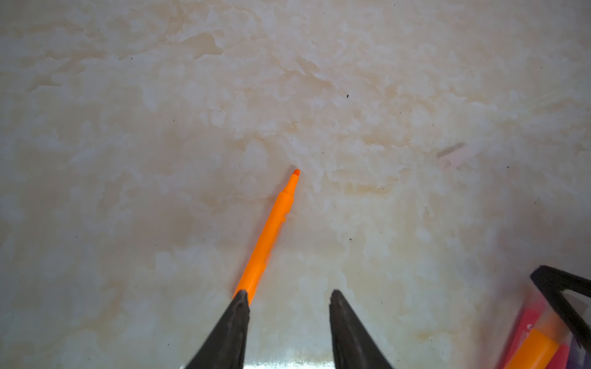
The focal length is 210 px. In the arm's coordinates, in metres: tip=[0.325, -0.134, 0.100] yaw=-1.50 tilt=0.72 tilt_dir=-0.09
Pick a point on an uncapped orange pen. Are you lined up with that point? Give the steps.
Uncapped orange pen: pixel (269, 239)
Spot straight below the gripper: (271, 272)
Error right in the picture: about -0.003 m
Error up in the picture: about 0.026 m
Picture right, in the arm's axes = (cos(yaw), sin(yaw)) = (cos(-1.50), sin(-1.50)) = (0.071, -0.997)
Picture up, in the arm's axes = (-sin(yaw), cos(yaw)) = (0.997, 0.071)
Move = error right * picture right + error up * picture up = -0.003 * (0.071, -0.997) + 0.026 * (0.997, 0.071) = (0.026, 0.005) m
Target = tip + move = (0.325, -0.134) + (0.026, 0.005) = (0.351, -0.129) m
Distance to move = sqrt(0.026^2 + 0.005^2) = 0.026 m
Lined up (within 0.02 m)? 0.026 >= 0.02, so no
